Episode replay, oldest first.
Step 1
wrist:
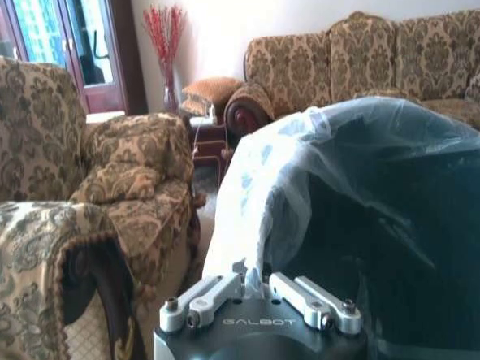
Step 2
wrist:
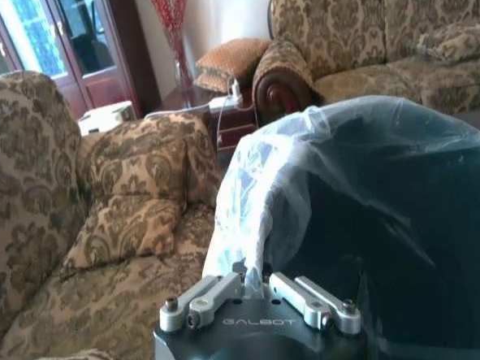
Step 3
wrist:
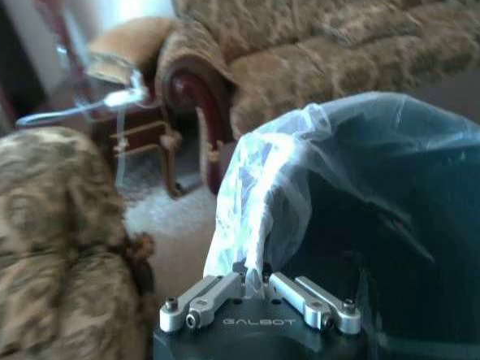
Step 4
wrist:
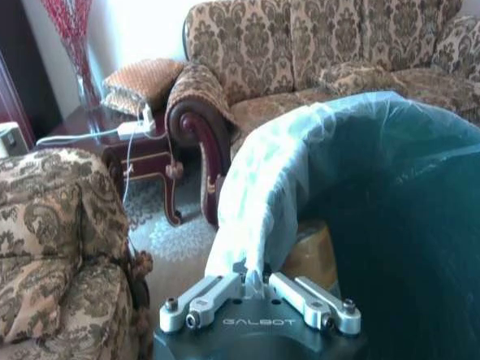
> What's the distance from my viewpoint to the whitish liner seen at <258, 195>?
0.6 feet
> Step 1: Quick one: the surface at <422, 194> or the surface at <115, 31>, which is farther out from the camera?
the surface at <115, 31>
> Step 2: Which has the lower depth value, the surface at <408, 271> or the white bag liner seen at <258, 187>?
the white bag liner seen at <258, 187>
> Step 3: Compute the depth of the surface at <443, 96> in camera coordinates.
3.0 feet
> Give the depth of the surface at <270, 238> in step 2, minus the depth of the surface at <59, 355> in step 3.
-1.3 feet
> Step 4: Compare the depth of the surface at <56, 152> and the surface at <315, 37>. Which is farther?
the surface at <315, 37>
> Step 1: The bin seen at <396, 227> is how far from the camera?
0.8 feet
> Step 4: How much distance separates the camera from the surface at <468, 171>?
0.6 feet
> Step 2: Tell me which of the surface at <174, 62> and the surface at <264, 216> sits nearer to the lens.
the surface at <264, 216>
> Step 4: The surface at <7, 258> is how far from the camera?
2.6 feet
